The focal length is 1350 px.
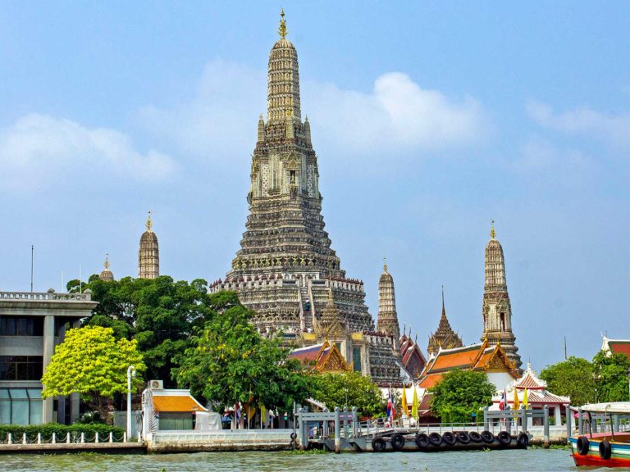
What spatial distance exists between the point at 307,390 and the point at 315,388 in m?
4.24

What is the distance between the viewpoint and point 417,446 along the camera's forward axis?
217 feet

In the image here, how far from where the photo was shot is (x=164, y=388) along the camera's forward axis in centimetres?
7980

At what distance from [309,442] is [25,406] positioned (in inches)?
600

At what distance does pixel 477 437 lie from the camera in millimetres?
67209

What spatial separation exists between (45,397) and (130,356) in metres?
5.20

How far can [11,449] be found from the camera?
63267 millimetres

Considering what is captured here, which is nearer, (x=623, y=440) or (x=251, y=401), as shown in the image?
(x=623, y=440)

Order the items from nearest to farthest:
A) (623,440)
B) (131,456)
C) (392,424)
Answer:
(623,440) → (131,456) → (392,424)

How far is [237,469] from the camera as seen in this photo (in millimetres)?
53143

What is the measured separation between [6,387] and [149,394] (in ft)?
26.8

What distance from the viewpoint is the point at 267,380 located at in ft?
233

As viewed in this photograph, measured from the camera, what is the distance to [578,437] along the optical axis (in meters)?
54.8

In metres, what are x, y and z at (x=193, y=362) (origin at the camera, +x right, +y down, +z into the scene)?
(-6.58, 6.85, 72.96)

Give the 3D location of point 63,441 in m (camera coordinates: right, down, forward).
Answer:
(-12.24, 10.00, 65.61)

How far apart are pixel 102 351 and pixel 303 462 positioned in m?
17.0

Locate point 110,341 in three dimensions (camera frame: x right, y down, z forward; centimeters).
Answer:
(-1087, 560, 7164)

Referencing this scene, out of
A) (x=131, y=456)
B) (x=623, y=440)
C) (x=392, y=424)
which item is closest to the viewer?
(x=623, y=440)

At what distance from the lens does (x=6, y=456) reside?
62.9m

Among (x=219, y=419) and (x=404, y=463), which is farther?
(x=219, y=419)

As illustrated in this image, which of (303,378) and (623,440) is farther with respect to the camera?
(303,378)

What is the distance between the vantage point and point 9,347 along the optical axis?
71298 mm

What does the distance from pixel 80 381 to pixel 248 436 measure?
9229mm
